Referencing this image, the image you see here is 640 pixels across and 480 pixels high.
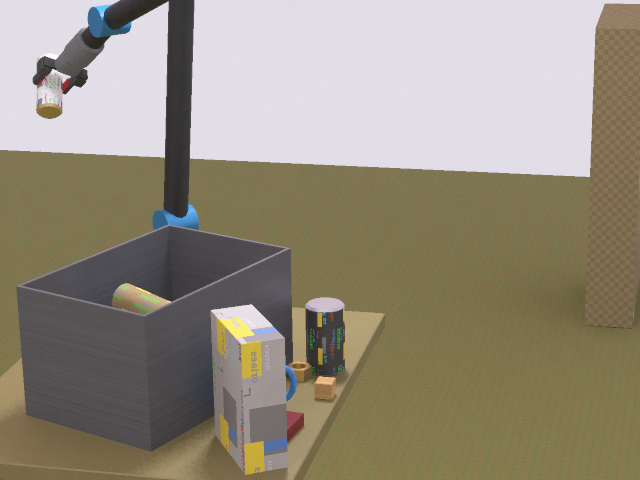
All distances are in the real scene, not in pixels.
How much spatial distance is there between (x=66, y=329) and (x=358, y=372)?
56.0 centimetres

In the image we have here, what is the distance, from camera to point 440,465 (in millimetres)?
4330

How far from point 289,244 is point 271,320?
3.502m

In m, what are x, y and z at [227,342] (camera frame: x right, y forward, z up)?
(-0.136, 2.385, -0.151)

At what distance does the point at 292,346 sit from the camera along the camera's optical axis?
274.8 cm

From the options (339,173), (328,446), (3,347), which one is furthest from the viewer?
(339,173)

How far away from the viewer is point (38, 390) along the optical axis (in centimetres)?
257.0

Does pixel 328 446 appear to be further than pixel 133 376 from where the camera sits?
Yes

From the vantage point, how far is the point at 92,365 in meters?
2.485

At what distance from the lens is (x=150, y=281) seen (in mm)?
2807

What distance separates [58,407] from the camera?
8.379 feet

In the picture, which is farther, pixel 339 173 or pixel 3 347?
pixel 339 173

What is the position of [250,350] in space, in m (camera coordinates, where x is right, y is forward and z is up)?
(-0.100, 2.326, -0.159)

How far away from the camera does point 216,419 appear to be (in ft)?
8.197

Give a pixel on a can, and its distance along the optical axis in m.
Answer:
(325, 336), 2.707 m

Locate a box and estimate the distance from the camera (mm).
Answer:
(249, 388), 2342 mm

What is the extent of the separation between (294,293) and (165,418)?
317.6 centimetres

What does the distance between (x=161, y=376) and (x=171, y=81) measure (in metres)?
0.642

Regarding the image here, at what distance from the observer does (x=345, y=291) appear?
222.93 inches
